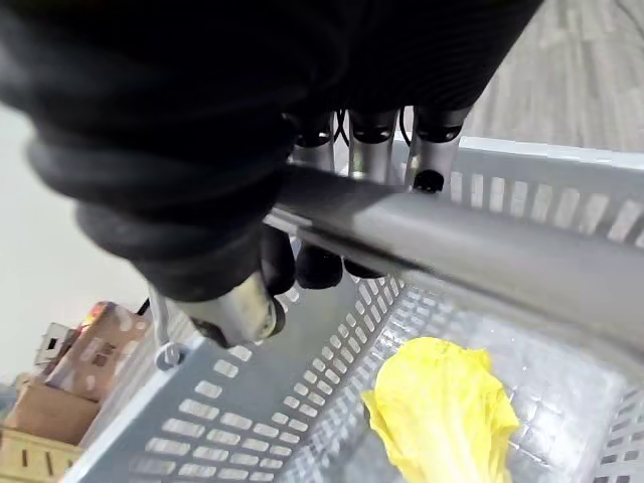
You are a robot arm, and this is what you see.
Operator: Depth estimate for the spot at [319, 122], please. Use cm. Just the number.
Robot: 10.3
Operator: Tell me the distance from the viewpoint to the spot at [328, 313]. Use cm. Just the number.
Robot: 28.3
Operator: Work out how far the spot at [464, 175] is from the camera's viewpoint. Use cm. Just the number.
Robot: 23.2
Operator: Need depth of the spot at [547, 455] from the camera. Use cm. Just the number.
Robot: 23.5
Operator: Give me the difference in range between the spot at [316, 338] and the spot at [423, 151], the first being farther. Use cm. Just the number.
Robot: 16.6
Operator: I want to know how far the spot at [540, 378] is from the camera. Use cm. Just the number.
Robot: 26.4
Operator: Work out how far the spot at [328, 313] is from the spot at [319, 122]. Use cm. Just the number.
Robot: 20.7
